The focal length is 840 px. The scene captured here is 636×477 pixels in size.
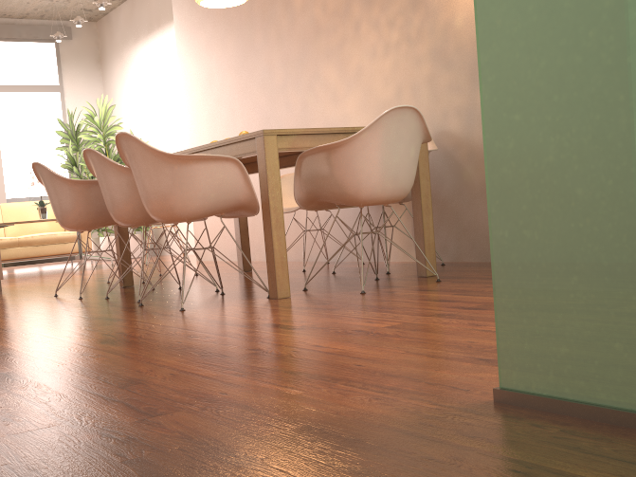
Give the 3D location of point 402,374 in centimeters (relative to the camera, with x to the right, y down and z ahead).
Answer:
(20, 33, 202)

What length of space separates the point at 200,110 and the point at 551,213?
6.92 m

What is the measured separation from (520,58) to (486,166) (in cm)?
21

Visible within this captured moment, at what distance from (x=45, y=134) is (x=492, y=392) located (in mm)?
10857

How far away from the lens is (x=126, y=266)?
5259 mm

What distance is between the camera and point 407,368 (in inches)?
82.0

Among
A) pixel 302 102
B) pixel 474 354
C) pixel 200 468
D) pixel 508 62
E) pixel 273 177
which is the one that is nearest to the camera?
pixel 200 468

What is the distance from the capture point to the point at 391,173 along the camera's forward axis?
4.06 metres

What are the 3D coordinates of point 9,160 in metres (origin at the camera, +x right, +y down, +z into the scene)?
(-4.24, -1.08, 11.32)

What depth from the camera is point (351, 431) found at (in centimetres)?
153

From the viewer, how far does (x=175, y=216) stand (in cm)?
397

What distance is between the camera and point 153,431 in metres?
1.63

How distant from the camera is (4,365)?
8.59ft

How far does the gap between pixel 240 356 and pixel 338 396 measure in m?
0.69

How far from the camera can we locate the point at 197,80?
26.8 feet

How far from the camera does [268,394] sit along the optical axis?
1891 mm

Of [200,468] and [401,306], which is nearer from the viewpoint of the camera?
[200,468]

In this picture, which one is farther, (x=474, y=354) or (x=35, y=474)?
(x=474, y=354)

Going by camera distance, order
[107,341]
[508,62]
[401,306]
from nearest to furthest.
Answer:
[508,62]
[107,341]
[401,306]

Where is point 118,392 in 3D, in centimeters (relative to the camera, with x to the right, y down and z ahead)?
(-50, 38, 205)

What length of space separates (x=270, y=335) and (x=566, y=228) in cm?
149

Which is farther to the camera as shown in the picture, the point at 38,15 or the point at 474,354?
the point at 38,15

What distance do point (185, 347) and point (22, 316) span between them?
185 centimetres
